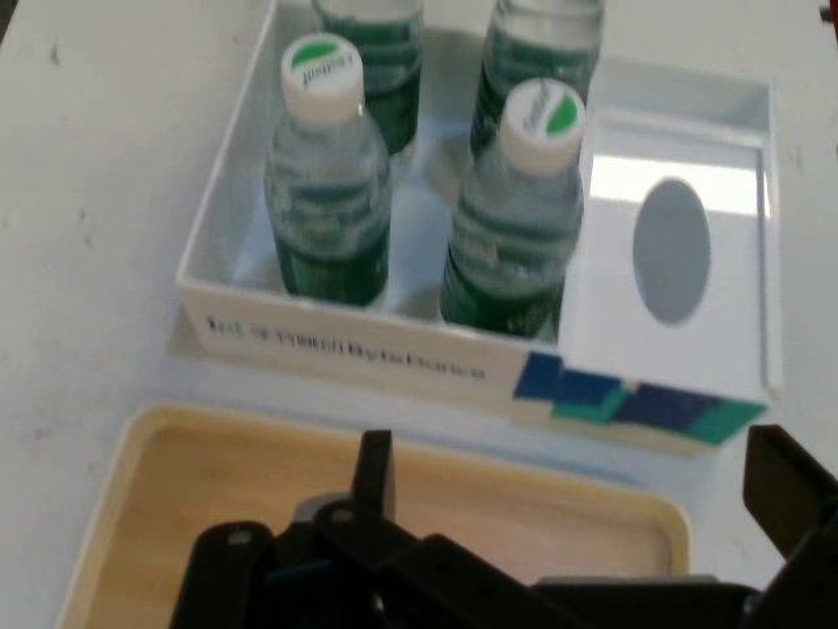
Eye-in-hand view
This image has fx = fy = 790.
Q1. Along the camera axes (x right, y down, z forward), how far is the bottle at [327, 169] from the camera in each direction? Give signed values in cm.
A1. (-3.9, -6.2, 33.8)

